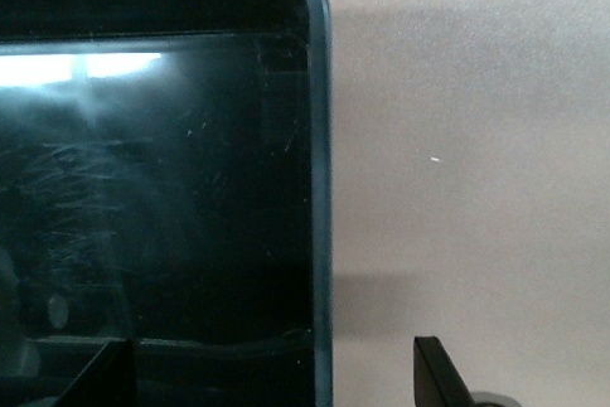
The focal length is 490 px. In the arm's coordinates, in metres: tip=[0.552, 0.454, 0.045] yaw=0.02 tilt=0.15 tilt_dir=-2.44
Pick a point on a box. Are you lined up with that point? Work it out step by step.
Box: pixel (319, 119)
Where the gripper would land: (291, 294)
Error right in the picture ≈ 0.012 m
Error up in the picture ≈ 0.073 m
Picture right, in the arm's axes = (cos(yaw), sin(yaw)) = (cos(0.02), sin(0.02)) = (1.000, 0.020)
Picture up, in the arm's axes = (-sin(yaw), cos(yaw)) = (-0.020, 1.000)
Move = error right × picture right + error up × picture up = 0.012 × (1.000, 0.020) + 0.073 × (-0.020, 1.000) = (0.011, 0.073) m
Target = tip + move = (0.552, 0.454) + (0.011, 0.073) = (0.563, 0.527) m
Distance to move = √(0.011² + 0.073²) = 0.074 m
Lined up (within 0.02 m)? 0.074 ≥ 0.02, so no
